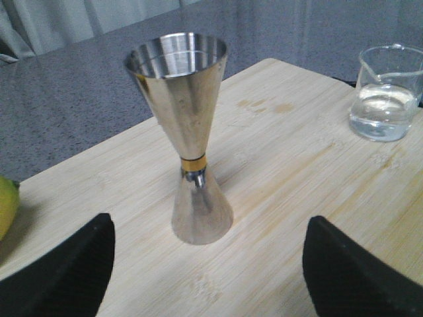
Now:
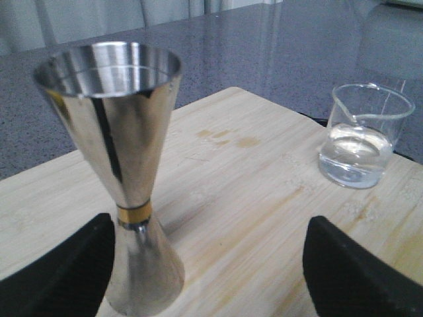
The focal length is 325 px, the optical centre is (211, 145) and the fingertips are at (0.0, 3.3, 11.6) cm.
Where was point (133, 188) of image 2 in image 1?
[194, 143]
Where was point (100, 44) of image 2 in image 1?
[166, 36]
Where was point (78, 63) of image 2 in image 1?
[152, 52]
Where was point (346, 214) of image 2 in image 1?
[373, 164]
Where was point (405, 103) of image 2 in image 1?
out of view
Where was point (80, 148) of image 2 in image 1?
[156, 115]
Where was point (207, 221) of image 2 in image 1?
[250, 175]
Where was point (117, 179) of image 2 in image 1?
[182, 137]
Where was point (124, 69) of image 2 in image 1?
[183, 53]
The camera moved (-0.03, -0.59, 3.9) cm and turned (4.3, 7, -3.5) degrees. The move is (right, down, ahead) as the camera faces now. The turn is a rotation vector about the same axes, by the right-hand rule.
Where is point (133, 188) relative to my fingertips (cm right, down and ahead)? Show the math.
Same point in image 1: (194, 143)
Lens distortion: small
Corrected for the turn = (194, 143) rotated by (-4.3, -7, 3.5) degrees = (153, 165)
Shift in y = 165 − 188 = -23 px
Pixels from centre = 165 − 145 = 20 px
Depth = (focal length × move down − pixels from centre × move ahead) / shift = (325 × (-0.59) − 20 × 3.9) / (-23) = (-191.75 − 78) / (-23) = -269.75 / (-23) = 11.7 cm
Right of the camera = (x − centre x) × depth / focal length = (133 − 211) × 11.7 / 325 = -2.8 cm
Down from the camera = (y − centre y) × depth / focal length = (188 − 145) × 11.7 / 325 = 1.5 cm
From the fingertips = (right, down, depth) − fingertips = (-2.8, 1.5, 11.7) − (0.0, 3.3, 11.6) = (-2.8, -1.8, 0.1) cm
If I closed now, would that point be between the fingertips? maybe
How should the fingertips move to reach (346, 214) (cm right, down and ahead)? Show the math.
Same point in image 1: (373, 164)
Lens distortion: small
Corrected for the turn = (373, 164) rotated by (-4.3, -7, 3.5) degrees = (325, 195)
Shift in x = 325 − 346 = -21 px
Pixels from centre = 325 − 211 = 114 px
Depth = (focal length × move right − pixels from centre × move ahead) / shift = (325 × (-0.03) − 114 × 3.9) / (-21) = (-9.75 − 444.6) / (-21) = -454.35 / (-21) = 21.6 cm
Right of the camera = (x − centre x) × depth / focal length = (346 − 211) × 21.6 / 325 = 9.0 cm
Down from the camera = (y − centre y) × depth / focal length = (214 − 145) × 21.6 / 325 = 4.6 cm
From the fingertips = (right, down, depth) − fingertips = (9.0, 4.6, 21.6) − (0.0, 3.3, 11.6) = (9.0, 1.3, 10.0) cm
If I closed now, would that point be between the fingertips? no
